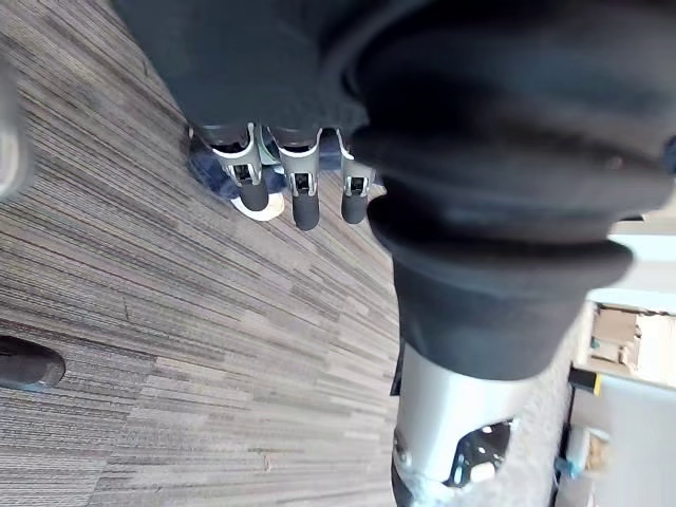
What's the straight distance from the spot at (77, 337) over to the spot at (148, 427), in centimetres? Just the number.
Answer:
23
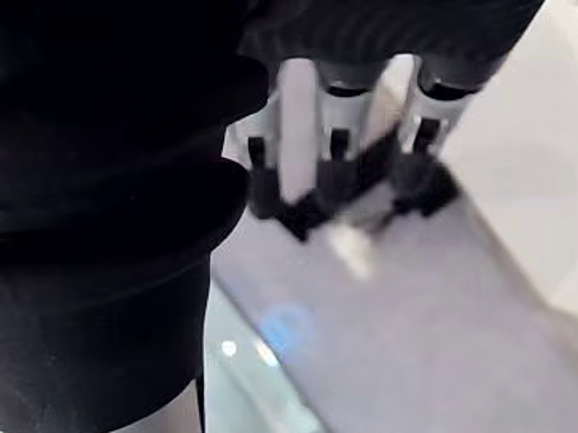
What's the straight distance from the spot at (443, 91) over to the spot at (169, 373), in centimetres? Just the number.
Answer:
8
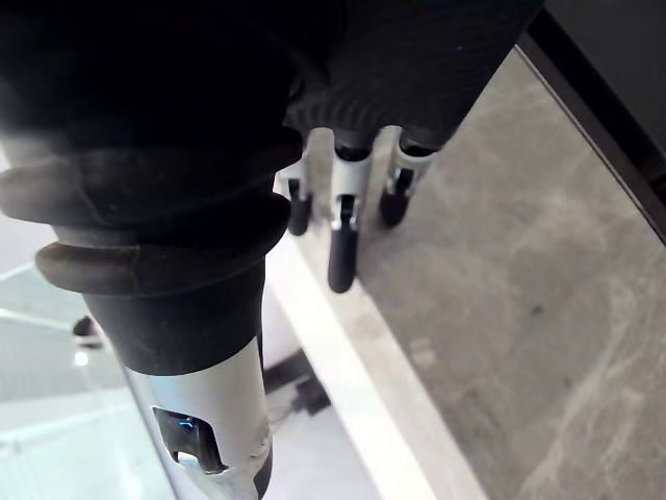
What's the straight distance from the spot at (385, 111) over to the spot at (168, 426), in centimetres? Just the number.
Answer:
9
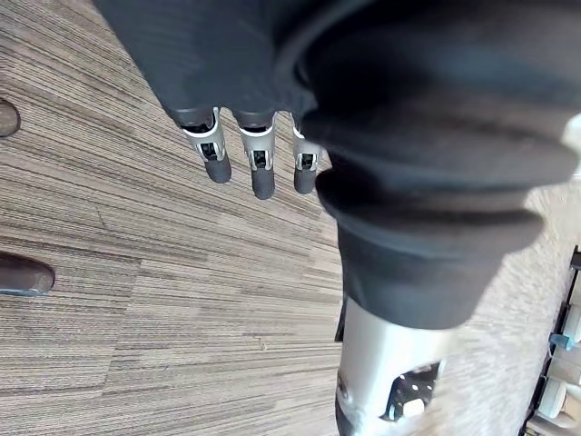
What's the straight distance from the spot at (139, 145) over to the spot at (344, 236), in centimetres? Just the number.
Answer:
57
